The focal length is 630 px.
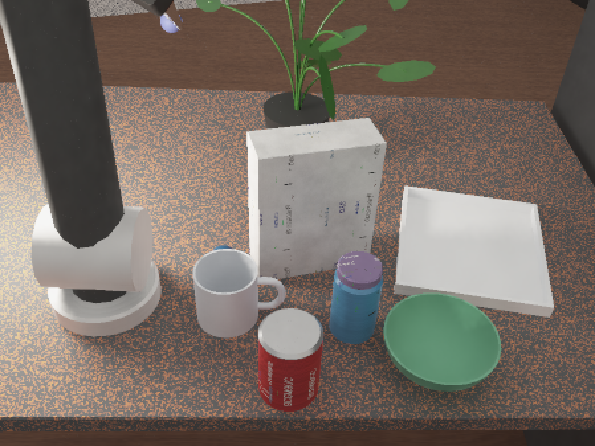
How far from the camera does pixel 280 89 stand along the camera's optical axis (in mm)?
2728

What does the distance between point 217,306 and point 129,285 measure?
112mm

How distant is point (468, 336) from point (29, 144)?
32.83 inches

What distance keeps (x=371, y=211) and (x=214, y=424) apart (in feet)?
1.157

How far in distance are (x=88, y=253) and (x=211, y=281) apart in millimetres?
172

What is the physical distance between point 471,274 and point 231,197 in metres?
0.410

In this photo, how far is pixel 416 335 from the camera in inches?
33.06

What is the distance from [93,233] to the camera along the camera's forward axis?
29.80 inches

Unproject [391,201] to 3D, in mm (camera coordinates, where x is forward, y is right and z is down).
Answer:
(1068, 161, -36)

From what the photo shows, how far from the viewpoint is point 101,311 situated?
0.818 m

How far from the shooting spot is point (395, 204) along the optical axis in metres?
1.063

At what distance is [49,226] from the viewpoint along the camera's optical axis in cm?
77.4

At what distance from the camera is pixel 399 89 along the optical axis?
2.772 m

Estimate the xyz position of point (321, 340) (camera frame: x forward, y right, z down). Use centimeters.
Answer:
(70.1, 2.7, 13.2)

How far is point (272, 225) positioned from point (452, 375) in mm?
305

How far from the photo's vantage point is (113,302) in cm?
83.0

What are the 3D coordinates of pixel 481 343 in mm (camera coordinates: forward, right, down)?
(811, 241, 157)

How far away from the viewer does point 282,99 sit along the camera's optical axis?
3.625 feet
